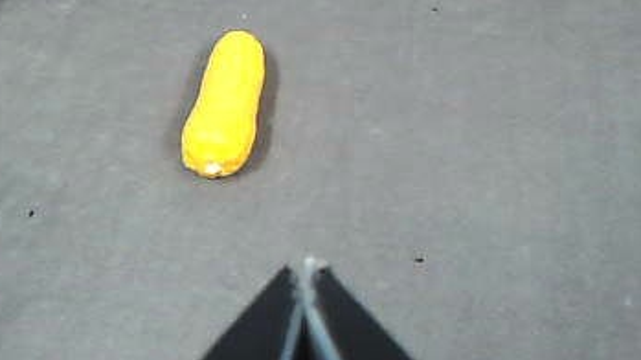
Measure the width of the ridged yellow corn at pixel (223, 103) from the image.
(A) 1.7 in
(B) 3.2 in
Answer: (A)
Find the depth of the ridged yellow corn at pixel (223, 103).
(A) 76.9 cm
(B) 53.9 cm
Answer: (B)
